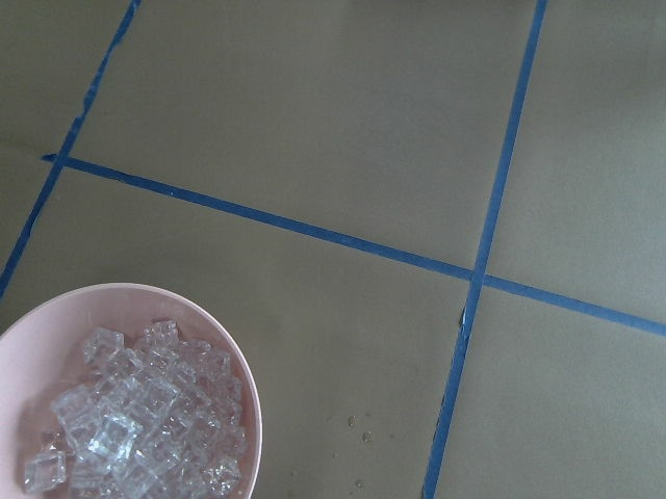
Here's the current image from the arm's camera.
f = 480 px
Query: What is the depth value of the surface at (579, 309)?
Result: About 42.0 cm.
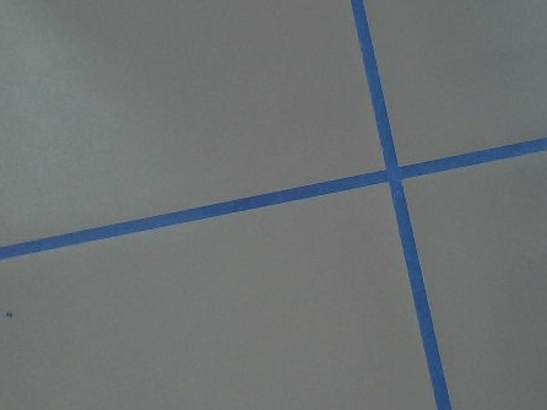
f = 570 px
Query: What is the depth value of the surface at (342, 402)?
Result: About 40.9 cm.
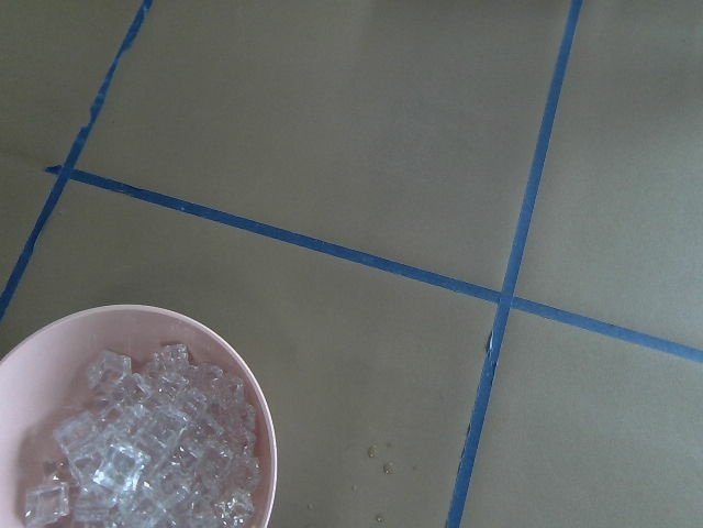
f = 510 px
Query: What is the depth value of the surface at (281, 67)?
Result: About 47.9 cm.
